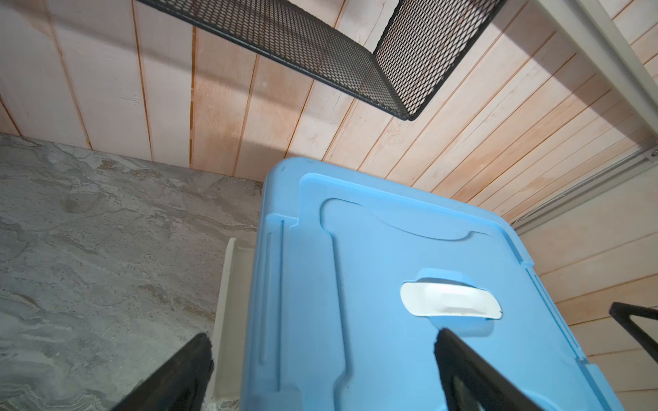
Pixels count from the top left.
3D distance between point <536, 323> and point <368, 142> - 0.307 m
point <368, 142> range from camera - 0.398 m
measured depth of point <536, 323> - 0.233 m
depth gap point <595, 350> vs point <499, 320> - 0.365 m
Euclidean distance point <595, 350> to point <78, 95> - 1.115 m
